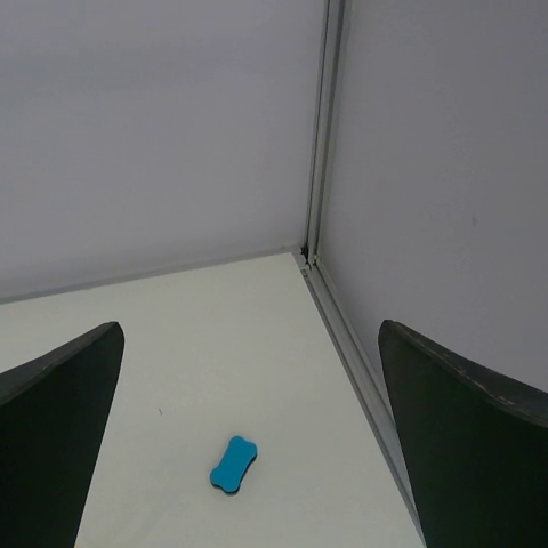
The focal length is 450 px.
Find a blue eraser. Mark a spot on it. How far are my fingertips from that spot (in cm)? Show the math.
Where the fingertips would meet: pixel (248, 332), depth ≈ 14.9 cm
Blue eraser: pixel (226, 476), depth ≈ 57.8 cm
Forward = object depth - fingertip depth = 57.8 - 14.9 = 42.9 cm
Right of the fingertips ≈ -3.2 cm
Down from the fingertips ≈ 23.9 cm
Straight-line distance = √(forward² + right² + down²) = √(42.9² + (-3.2)² + 23.9²) = 49.2 cm
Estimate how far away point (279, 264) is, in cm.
87.9
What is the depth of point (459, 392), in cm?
9.3
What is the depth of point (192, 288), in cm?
84.1
